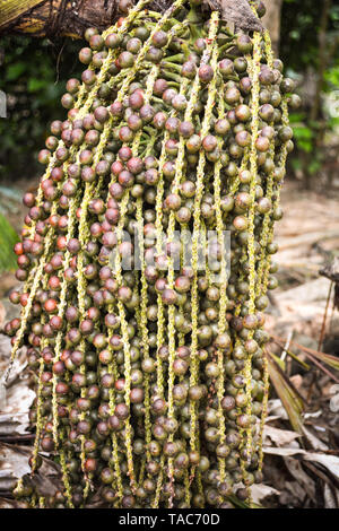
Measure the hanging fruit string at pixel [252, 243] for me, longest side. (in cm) 52.0 centimetres
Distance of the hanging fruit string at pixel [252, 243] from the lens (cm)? 89.4 centimetres
